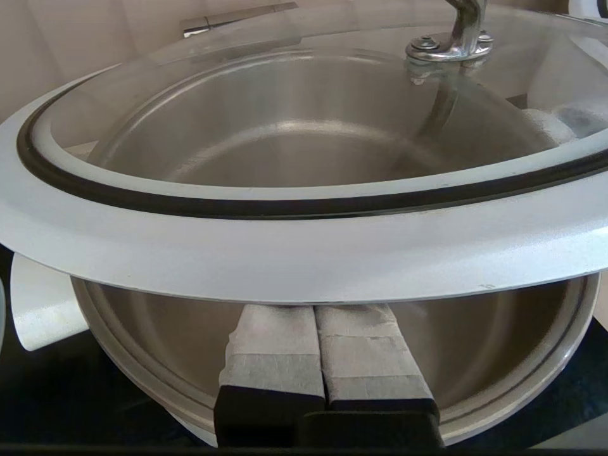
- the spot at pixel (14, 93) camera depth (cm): 37.1
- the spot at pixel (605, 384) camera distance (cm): 33.1
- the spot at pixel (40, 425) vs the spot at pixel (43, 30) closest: spot at pixel (40, 425)
